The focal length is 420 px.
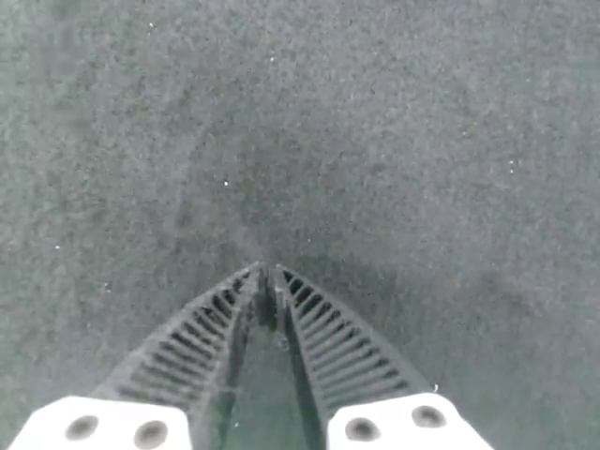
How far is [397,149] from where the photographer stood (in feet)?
0.49

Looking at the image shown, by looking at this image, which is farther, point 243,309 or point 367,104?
point 367,104

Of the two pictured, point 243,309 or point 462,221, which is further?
point 462,221

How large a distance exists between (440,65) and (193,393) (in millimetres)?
133

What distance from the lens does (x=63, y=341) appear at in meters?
0.14

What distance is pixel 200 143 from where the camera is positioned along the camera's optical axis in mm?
142

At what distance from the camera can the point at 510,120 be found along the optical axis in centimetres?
15.5

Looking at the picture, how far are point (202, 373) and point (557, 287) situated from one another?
0.449ft

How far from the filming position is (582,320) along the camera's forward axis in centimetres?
16.1

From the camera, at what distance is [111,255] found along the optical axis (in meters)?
0.14

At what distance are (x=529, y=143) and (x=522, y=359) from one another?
8.1 centimetres

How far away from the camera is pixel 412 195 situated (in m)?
0.15

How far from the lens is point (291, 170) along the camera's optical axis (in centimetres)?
14.6

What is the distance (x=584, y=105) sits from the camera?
15.8cm

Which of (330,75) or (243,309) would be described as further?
(330,75)

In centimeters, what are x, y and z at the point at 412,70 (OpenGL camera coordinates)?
(4.1, 5.3, -15.0)

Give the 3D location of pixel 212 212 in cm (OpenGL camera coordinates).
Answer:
(-2.8, 0.3, -14.3)

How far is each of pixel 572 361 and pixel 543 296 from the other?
2.9 centimetres

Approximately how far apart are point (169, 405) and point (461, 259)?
11.5 centimetres

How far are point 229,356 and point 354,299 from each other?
6.7 centimetres

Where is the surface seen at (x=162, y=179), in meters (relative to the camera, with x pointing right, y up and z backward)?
(-0.044, 0.013, -0.141)
